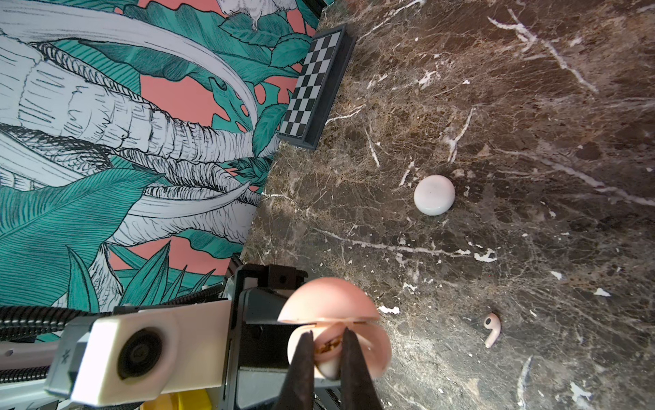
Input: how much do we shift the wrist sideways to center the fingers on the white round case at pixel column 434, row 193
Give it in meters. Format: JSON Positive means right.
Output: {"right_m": 0.142}
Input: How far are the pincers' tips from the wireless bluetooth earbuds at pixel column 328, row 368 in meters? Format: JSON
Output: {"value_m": 0.011}
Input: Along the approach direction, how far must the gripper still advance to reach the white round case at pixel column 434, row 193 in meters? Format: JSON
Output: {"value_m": 0.207}
